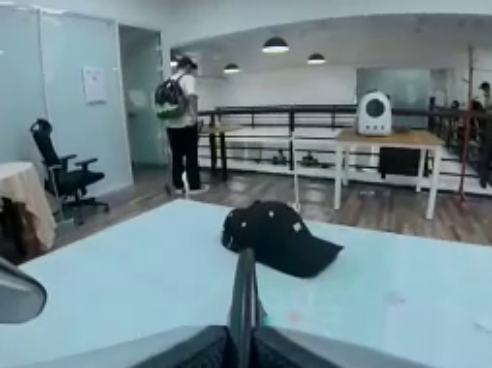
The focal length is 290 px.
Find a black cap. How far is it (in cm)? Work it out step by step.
Location: (279, 239)
Edge pixels: (269, 265), (293, 210)
Size in the image = √((293 − 269)² + (265 − 210)²) = 60 px
Real size ≈ 12.6 cm
Distance from the camera = focal length × real size ÷ size in the image = 290 × 12.6 ÷ 60 = 60.9 cm
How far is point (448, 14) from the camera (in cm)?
269.3
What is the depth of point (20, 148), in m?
2.634
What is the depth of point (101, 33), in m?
3.341
